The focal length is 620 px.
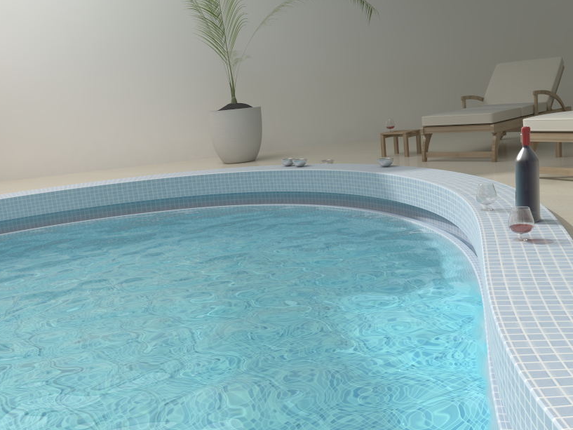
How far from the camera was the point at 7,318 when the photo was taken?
130 inches

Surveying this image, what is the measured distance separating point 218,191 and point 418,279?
3093mm

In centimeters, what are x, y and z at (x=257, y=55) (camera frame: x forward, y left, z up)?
(834, 39, 216)

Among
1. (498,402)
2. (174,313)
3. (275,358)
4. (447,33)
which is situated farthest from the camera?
(447,33)

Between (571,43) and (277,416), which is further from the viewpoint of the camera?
(571,43)

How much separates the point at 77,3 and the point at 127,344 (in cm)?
636

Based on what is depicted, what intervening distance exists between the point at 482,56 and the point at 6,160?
6.69 metres

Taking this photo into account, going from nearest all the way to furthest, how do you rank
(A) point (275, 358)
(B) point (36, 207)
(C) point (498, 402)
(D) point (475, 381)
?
1. (C) point (498, 402)
2. (D) point (475, 381)
3. (A) point (275, 358)
4. (B) point (36, 207)

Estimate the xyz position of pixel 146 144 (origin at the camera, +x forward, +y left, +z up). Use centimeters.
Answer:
(830, 189, 95)

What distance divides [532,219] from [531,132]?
210cm

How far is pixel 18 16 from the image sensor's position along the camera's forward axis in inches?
305

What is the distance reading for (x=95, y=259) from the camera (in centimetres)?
440

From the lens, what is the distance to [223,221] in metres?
5.34

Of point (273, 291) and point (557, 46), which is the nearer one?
point (273, 291)

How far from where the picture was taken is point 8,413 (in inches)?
87.6

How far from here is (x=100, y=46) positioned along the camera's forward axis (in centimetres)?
798

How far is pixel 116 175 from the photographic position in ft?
24.3

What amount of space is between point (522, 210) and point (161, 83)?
646 centimetres

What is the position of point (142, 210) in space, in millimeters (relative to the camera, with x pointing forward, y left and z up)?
(6173, 1443, 49)

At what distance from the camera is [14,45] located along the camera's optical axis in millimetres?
7805

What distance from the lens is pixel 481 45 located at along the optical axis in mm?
8835

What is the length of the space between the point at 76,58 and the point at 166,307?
5.76m
